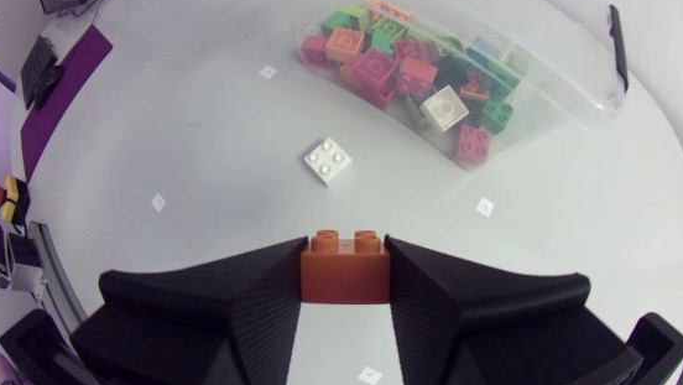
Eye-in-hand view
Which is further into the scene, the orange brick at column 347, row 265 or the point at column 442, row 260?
the orange brick at column 347, row 265
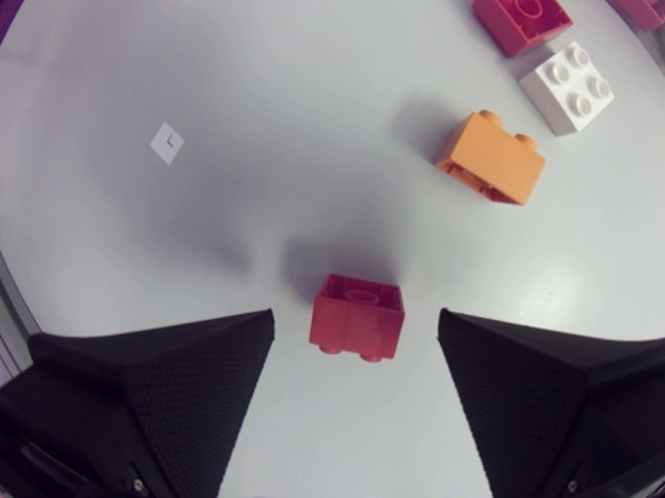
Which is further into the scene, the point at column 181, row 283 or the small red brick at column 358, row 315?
the point at column 181, row 283
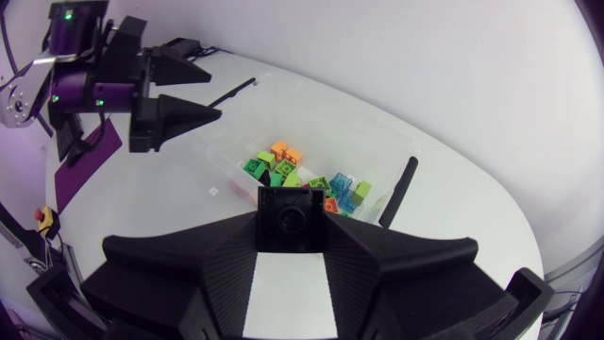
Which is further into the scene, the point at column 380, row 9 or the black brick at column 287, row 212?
the point at column 380, row 9
